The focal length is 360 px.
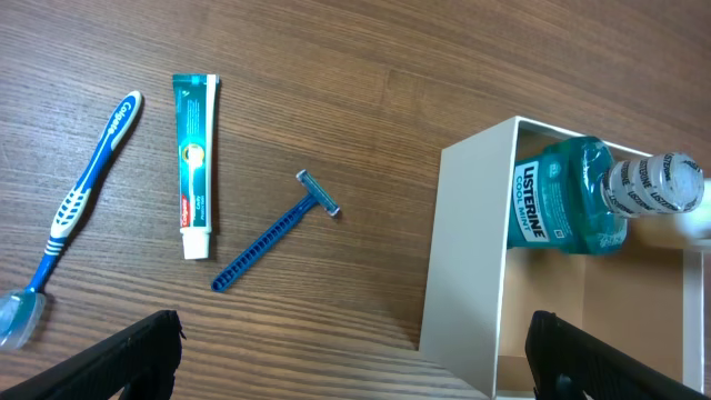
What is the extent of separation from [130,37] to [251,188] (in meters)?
0.148

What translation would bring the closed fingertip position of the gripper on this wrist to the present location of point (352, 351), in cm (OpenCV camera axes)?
(-0.2, 9.1, 20.2)

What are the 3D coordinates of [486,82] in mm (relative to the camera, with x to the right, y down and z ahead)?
(132, -121, 367)

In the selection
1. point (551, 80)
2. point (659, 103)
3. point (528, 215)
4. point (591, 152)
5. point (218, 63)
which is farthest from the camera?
point (659, 103)

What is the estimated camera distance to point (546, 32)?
0.398m

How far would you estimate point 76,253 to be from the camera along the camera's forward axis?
25.0cm

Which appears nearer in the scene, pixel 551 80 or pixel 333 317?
pixel 333 317

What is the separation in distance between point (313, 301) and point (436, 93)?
0.732 ft

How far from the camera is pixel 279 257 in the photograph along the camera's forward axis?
28.9 centimetres

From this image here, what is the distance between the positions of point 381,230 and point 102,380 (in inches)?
10.19

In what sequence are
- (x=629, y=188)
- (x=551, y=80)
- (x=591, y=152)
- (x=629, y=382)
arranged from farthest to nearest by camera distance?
1. (x=551, y=80)
2. (x=591, y=152)
3. (x=629, y=188)
4. (x=629, y=382)

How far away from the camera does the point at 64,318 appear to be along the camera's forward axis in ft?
0.801

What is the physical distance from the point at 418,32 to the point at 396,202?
170 mm

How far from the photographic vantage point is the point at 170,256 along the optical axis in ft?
0.875

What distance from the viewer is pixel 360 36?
1.089ft

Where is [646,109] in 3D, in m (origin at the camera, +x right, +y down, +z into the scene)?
(0.349, -0.110, 0.430)

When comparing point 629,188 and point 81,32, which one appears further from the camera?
point 81,32

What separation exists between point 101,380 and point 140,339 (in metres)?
0.012

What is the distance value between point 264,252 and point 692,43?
597mm

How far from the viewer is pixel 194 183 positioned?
0.260 metres

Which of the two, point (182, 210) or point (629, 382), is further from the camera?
point (182, 210)

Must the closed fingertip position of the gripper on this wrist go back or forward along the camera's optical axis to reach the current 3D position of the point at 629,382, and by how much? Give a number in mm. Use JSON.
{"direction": "back", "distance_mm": 35}

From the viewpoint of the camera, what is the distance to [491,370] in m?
0.220

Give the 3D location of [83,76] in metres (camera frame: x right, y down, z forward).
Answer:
(-0.201, -0.092, 0.264)

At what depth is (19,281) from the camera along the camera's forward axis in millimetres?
239

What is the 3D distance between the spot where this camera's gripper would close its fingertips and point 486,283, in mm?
168

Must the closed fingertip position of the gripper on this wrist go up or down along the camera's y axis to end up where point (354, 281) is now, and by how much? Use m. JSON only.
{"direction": "down", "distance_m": 0.034}
